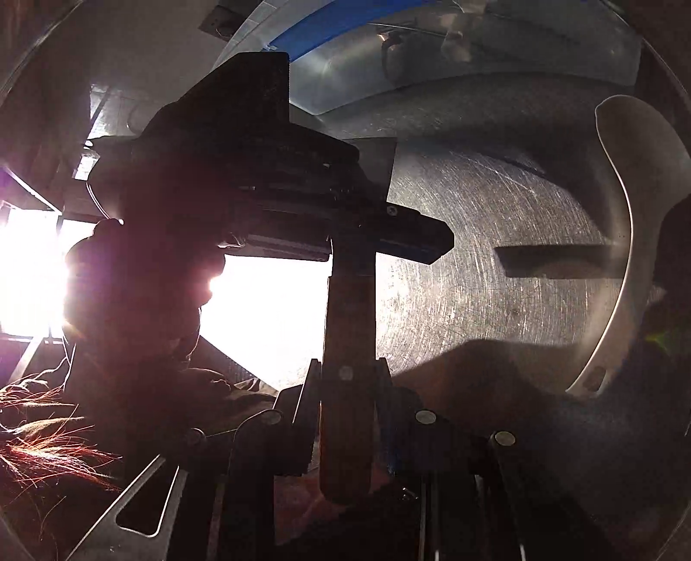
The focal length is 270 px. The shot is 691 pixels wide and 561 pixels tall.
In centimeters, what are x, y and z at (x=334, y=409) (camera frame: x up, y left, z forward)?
(-4.7, 0.4, 10.2)

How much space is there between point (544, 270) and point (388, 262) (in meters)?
0.101

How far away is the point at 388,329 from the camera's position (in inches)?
6.79

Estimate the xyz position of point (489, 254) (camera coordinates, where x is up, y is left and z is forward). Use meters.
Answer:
(0.023, -0.084, 0.136)

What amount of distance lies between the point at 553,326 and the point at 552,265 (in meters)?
0.033

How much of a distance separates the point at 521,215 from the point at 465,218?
36 millimetres

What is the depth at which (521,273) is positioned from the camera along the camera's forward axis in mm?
123

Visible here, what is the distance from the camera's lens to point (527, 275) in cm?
12.1

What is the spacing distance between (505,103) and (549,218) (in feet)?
0.311

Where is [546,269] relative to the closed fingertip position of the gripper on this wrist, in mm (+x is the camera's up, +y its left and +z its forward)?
(50, -109, -16)

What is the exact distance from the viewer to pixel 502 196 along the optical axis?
0.132 meters

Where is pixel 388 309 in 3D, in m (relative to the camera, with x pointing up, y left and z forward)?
(-0.009, -0.029, 0.174)

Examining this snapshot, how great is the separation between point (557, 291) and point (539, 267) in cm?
1.7

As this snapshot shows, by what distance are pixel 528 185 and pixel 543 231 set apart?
3.0 cm

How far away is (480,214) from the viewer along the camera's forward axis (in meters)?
0.140

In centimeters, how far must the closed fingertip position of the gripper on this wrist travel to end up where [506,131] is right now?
18.1

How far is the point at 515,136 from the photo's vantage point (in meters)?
0.124

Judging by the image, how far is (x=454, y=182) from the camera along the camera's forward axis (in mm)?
152

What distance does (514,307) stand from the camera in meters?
0.124

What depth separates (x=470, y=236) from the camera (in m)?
0.144
